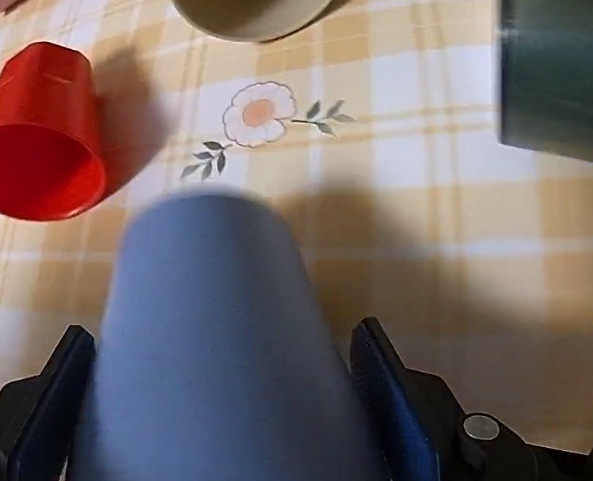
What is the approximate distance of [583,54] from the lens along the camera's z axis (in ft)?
0.316

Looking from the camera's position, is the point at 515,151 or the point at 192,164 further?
the point at 192,164

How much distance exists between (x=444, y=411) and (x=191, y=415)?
0.046 meters

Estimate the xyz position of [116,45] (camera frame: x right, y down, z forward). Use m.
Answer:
(-0.095, -0.106, 0.237)

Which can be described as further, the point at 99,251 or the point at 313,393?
the point at 99,251

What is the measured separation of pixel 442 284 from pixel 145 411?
0.102 metres

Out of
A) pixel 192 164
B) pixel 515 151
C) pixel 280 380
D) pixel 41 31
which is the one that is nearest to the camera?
pixel 280 380

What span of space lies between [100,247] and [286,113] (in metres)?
0.097

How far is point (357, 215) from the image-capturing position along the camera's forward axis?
0.541 ft

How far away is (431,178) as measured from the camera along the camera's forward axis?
0.523ft

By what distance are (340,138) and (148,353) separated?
11.5 cm

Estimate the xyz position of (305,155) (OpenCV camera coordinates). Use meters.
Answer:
(0.003, -0.031, 0.178)

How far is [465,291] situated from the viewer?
0.146m

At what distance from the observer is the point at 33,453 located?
7.1 centimetres

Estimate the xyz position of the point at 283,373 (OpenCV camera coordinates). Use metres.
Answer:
(-0.002, 0.023, 0.084)

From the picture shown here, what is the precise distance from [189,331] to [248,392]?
0.054 feet

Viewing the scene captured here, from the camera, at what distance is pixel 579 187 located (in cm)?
14.1

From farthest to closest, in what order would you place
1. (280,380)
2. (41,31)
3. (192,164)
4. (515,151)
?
(41,31) → (192,164) → (515,151) → (280,380)

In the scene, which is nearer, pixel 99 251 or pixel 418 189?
pixel 418 189

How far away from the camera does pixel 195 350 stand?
8.4cm

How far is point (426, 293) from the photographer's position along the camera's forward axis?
0.492 feet

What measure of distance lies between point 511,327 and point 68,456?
124 mm

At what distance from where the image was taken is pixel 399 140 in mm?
167
